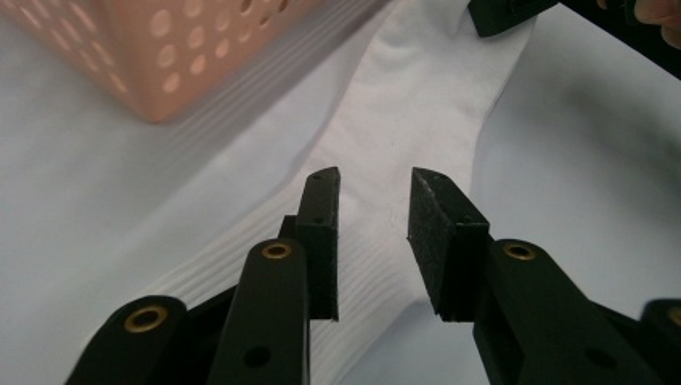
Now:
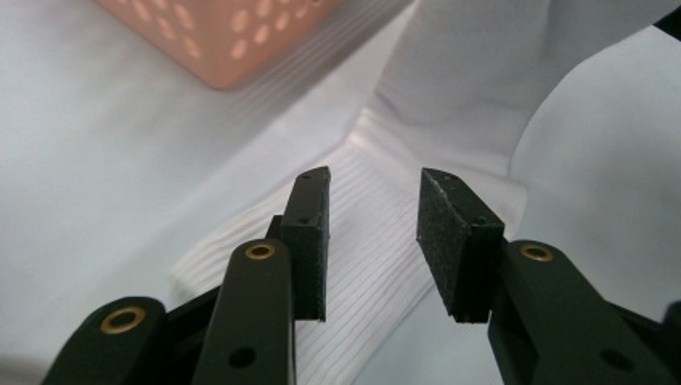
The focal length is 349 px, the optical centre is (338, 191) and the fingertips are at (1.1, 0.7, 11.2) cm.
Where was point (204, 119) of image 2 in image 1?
[139, 156]
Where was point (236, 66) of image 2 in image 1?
[173, 99]
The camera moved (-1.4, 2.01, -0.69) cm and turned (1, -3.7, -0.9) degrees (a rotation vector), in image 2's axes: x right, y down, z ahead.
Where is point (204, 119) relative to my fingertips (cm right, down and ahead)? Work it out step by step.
Match in image 1: (139, 156)
Lens distortion: small
Corrected for the turn = (139, 156) rotated by (-1, 3.7, 0.9) degrees = (169, 160)
Parallax in y = 160 − 119 = 41 px
Pixels from centre = 160 − 191 = -31 px
Depth = (focal length × move down − pixels from centre × move ahead) / parallax = (349 × 2.01 − (-31) × (-0.69)) / 41 = (701.49 − 21.39) / 41 = 680.1 / 41 = 16.6 cm
Right of the camera = (x − centre x) × depth / focal length = (204 − 338) × 16.6 / 349 = -6.4 cm
Down from the camera = (y − centre y) × depth / focal length = (119 − 191) × 16.6 / 349 = -3.4 cm
From the fingertips = (right, down, depth) − fingertips = (-6.4, -3.4, 16.6) − (1.1, 0.7, 11.2) = (-7.5, -4.1, 5.4) cm
Between the fingers? no
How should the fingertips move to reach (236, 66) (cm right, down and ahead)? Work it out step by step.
Match in image 1: (173, 99)
Lens distortion: small
Corrected for the turn = (173, 99) rotated by (-1, 3.7, 0.9) degrees = (202, 106)
Parallax in y = 106 − 66 = 40 px
Pixels from centre = 106 − 191 = -85 px
Depth = (focal length × move down − pixels from centre × move ahead) / parallax = (349 × 2.01 − (-85) × (-0.69)) / 40 = (701.49 − 58.65) / 40 = 642.84 / 40 = 16.1 cm
Right of the camera = (x − centre x) × depth / focal length = (236 − 338) × 16.1 / 349 = -4.7 cm
Down from the camera = (y − centre y) × depth / focal length = (66 − 191) × 16.1 / 349 = -5.8 cm
From the fingertips = (right, down, depth) − fingertips = (-4.7, -5.8, 16.1) − (1.1, 0.7, 11.2) = (-5.8, -6.5, 4.9) cm
Between the fingers? no
